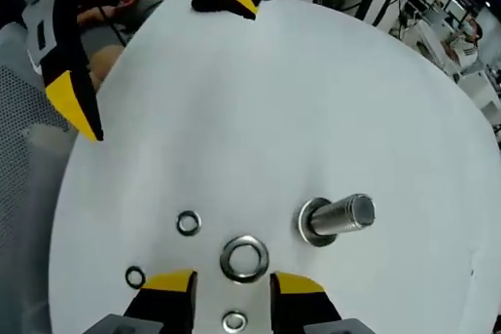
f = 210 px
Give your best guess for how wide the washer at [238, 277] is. Approximately 1.4 inches.
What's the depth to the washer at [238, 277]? Roughly 5.4 inches from the viewpoint.
